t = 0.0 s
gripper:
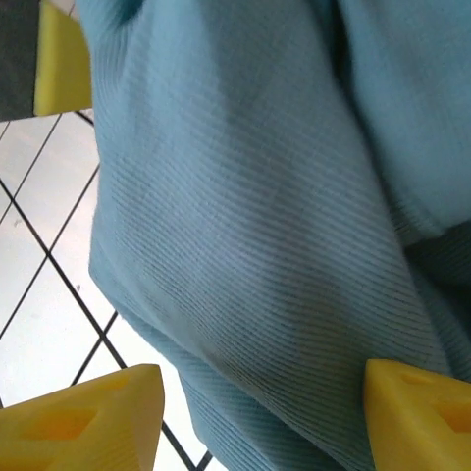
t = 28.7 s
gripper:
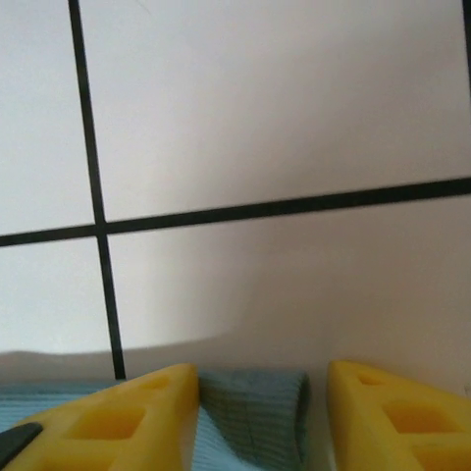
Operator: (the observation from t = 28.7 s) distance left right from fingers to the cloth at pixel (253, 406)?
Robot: 0.2 cm to the left.
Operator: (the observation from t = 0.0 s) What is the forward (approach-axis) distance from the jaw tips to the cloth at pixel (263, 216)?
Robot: 0.9 cm.
